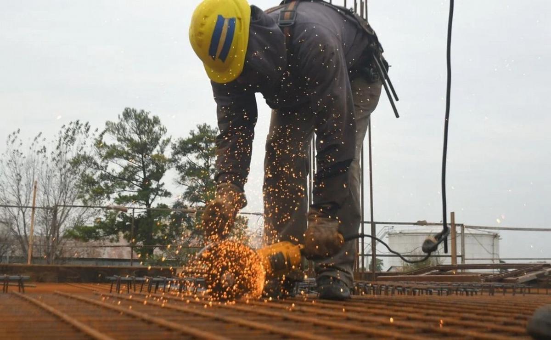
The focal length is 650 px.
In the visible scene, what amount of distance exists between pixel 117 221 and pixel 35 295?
16.3 m

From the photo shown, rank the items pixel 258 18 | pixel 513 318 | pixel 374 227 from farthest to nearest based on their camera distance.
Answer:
pixel 374 227
pixel 258 18
pixel 513 318

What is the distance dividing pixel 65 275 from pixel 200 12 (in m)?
5.76

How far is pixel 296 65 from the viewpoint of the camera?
3.28 meters

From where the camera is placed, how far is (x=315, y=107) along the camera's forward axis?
3.14 metres

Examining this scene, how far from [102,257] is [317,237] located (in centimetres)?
1438

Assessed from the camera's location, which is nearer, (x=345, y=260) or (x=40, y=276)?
(x=345, y=260)

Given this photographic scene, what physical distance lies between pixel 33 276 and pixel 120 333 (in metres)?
6.82

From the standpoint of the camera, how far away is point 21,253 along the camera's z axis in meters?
15.3

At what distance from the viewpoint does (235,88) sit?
3383mm

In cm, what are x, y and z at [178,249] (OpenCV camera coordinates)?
(-191, 157, 1286)

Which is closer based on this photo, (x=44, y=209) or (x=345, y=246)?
(x=345, y=246)

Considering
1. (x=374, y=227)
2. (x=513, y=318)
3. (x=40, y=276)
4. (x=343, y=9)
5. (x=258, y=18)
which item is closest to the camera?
(x=513, y=318)

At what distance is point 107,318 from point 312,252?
1219 millimetres

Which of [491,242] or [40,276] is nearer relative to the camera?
[40,276]

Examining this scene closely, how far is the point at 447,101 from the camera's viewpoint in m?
3.01

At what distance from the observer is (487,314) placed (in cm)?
222

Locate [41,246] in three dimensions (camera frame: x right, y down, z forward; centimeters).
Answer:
(-552, 179, 1533)

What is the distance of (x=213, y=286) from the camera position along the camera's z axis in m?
2.83

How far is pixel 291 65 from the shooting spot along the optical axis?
3309 mm

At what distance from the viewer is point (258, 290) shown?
9.91 feet

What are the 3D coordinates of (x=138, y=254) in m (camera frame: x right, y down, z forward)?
(-3.31, 2.04, 15.78)

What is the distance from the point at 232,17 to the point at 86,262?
53.6 ft
